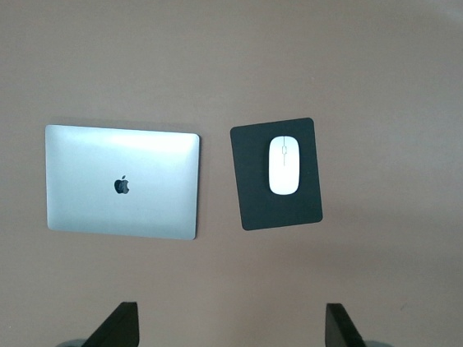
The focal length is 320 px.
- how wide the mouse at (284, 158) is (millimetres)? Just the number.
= 59
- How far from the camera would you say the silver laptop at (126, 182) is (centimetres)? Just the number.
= 63
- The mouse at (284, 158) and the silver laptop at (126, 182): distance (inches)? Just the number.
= 12
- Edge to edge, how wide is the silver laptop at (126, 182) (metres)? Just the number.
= 0.21
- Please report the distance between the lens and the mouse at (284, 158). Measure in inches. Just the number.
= 24
